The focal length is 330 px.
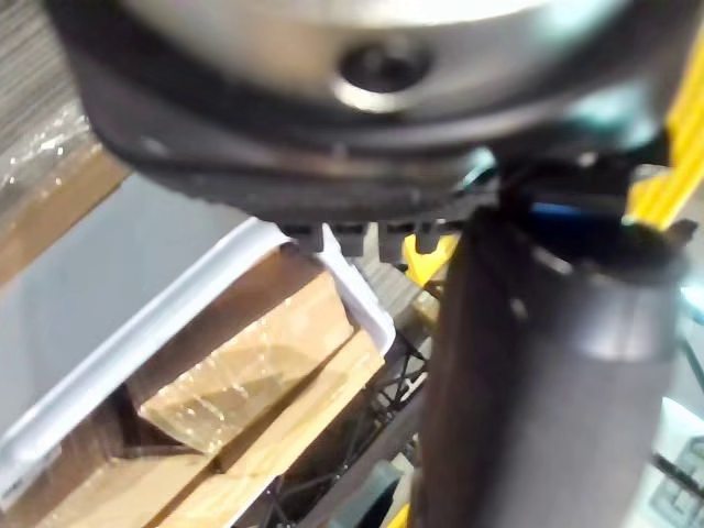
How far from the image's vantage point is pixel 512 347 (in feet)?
0.154

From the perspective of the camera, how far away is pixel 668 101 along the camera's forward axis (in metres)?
0.043

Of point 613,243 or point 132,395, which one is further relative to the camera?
point 132,395

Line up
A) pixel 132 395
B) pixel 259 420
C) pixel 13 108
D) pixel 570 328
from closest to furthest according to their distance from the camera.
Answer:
pixel 570 328, pixel 132 395, pixel 259 420, pixel 13 108

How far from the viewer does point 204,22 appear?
0.038 metres

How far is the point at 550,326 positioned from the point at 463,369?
0.017m

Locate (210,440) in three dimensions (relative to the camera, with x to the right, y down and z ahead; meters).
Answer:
(-0.165, 0.167, 0.348)

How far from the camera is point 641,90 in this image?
4.2 cm

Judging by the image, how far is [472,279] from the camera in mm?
53

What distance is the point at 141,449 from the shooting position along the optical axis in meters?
0.308

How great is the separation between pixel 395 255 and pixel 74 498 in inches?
15.24

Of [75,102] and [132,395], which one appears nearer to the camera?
[132,395]

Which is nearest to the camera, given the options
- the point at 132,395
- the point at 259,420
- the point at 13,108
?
the point at 132,395

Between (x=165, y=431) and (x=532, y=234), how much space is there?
371mm

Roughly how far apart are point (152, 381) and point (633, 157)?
0.351 meters

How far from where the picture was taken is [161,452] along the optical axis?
12.60 inches

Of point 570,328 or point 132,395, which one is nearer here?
point 570,328

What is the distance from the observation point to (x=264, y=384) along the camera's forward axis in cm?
36.3

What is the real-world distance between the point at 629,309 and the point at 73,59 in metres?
0.078

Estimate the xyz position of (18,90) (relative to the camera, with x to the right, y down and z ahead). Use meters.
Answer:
(-0.540, -0.297, 0.490)

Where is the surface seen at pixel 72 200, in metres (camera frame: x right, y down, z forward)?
(-0.376, -0.104, 0.418)

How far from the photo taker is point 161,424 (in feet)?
0.993
